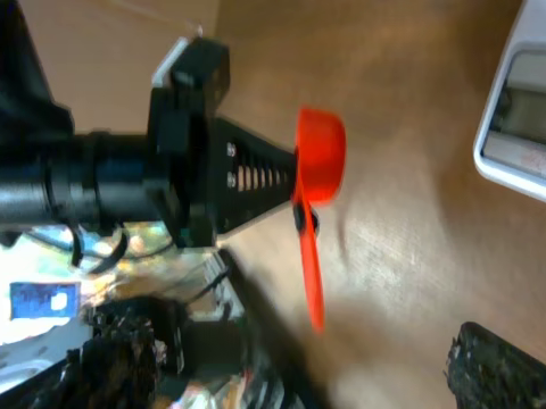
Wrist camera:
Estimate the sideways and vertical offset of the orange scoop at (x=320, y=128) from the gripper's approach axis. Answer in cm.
0.6 centimeters to the right; 2.2 centimeters up.
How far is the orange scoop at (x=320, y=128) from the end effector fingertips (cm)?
14.0 centimeters.
